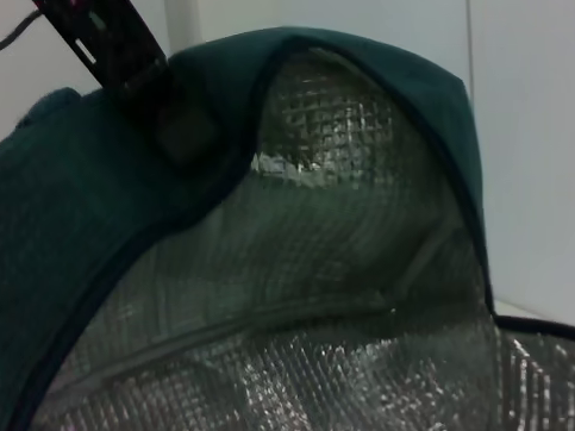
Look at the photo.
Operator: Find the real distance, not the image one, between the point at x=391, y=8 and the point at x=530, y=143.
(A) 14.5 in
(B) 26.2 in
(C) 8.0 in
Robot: C
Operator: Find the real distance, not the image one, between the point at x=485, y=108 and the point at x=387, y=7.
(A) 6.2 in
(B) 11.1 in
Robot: A
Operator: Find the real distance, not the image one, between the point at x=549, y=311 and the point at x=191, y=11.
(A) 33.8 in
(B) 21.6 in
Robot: A
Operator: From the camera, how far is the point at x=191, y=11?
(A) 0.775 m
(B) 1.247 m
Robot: B
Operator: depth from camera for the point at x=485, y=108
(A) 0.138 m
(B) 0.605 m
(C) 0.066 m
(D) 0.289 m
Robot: B
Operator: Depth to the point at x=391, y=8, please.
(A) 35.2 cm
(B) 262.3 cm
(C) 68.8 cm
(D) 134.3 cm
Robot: C
